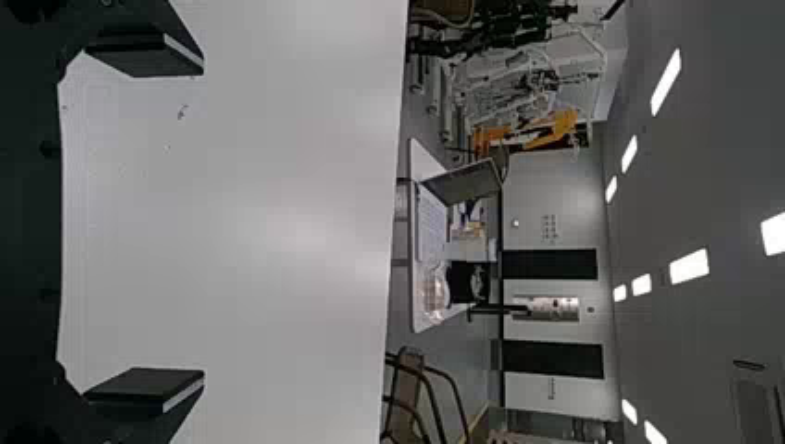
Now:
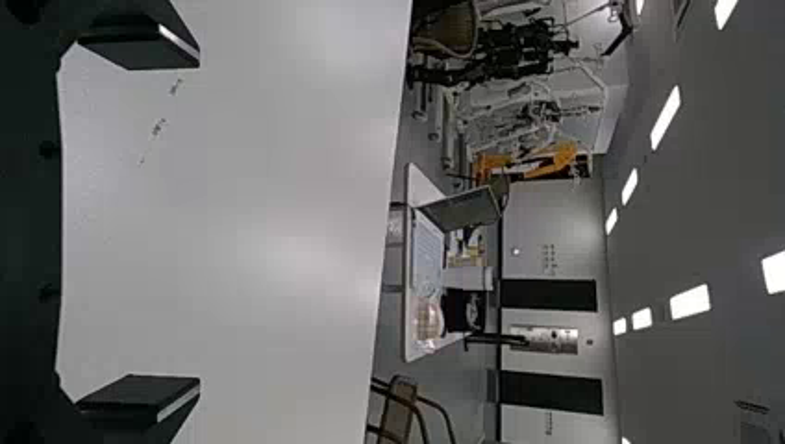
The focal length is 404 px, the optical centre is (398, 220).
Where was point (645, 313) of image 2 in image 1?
[644, 279]
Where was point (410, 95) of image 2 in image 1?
[407, 70]
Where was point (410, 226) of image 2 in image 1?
[414, 201]
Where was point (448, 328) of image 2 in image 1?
[454, 299]
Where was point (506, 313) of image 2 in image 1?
[508, 284]
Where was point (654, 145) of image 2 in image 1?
[654, 110]
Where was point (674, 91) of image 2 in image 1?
[675, 54]
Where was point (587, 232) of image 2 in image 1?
[588, 201]
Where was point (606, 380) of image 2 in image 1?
[606, 345]
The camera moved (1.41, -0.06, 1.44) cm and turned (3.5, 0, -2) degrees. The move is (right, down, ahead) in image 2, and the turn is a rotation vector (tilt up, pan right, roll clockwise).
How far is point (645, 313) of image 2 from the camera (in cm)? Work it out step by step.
In image 1: (644, 279)
Lens distortion: small
Corrected for the turn = (644, 279) rotated by (-3.5, 0, 2) degrees = (644, 313)
Shift in x = 644 − 645 = -1 px, too small to triangulate
Estimated depth ≈ 645.8 cm
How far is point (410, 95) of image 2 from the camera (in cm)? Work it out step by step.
In image 1: (407, 70)
Lens distortion: small
Corrected for the turn = (407, 70) rotated by (-3.5, 0, 2) degrees = (412, 98)
Shift in y = 98 − 95 = 3 px, too small to triangulate
Estimated depth ≈ 355.8 cm
